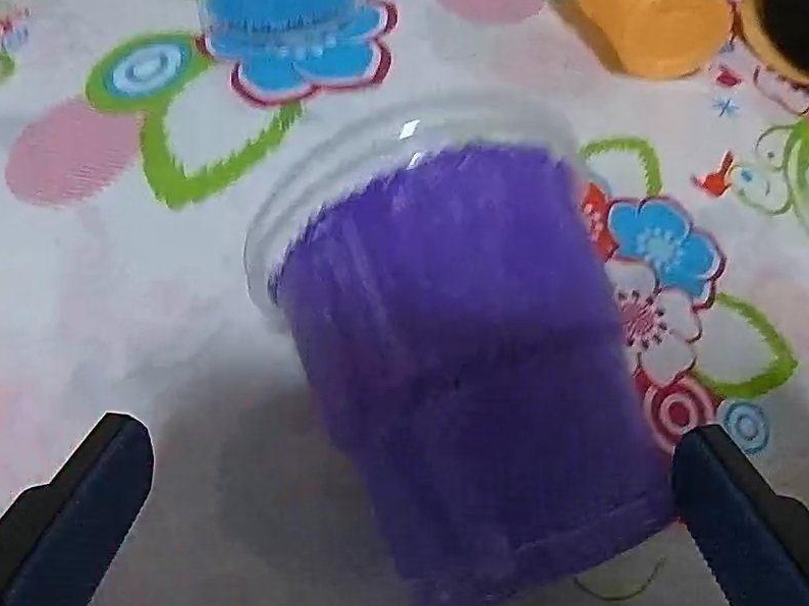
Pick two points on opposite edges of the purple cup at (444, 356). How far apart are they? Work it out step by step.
Real size ≈ 5.6 cm
Edge pixels: (316, 395), (615, 305)
Size in the image = √((615 − 316)² + (395 − 305)²) = 312 px
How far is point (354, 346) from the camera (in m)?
0.103
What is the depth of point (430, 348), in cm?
9.7
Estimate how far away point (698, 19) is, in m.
0.227
